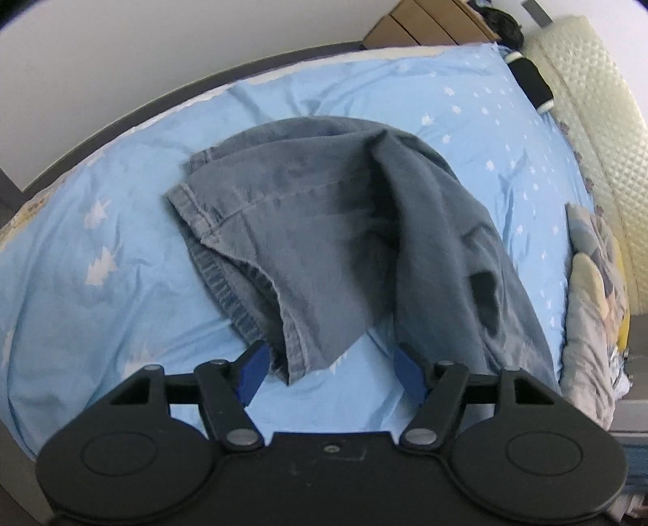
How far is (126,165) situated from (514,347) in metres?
0.616

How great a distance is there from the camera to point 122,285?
21.6 cm

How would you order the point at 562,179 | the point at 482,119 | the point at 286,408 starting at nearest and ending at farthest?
the point at 286,408, the point at 482,119, the point at 562,179

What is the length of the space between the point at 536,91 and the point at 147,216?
4.457ft

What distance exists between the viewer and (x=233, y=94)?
0.289 metres

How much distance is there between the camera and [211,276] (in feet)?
0.801

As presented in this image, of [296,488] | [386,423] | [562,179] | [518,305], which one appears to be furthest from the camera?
[562,179]

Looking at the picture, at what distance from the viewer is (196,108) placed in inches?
10.67

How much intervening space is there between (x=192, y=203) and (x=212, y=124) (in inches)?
4.05

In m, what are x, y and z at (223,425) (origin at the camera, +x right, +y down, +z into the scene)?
(-0.026, 0.035, 0.064)

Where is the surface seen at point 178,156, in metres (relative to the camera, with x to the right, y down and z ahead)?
(-0.151, -0.121, 0.253)

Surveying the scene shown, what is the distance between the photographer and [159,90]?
0.665 metres

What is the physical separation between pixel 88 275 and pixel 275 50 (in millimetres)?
1073

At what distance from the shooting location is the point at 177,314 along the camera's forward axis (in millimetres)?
236

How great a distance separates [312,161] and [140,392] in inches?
10.69

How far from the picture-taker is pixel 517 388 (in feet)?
0.265

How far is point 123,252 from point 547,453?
295 millimetres

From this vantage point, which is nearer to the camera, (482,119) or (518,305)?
(518,305)

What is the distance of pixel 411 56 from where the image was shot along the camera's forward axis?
1.613 feet

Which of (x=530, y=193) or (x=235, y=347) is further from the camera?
(x=530, y=193)

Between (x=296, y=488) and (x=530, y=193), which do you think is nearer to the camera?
(x=296, y=488)

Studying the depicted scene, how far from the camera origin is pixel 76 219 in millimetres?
201

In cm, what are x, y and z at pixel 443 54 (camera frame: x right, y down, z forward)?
(27.8, -56.3, 56.3)
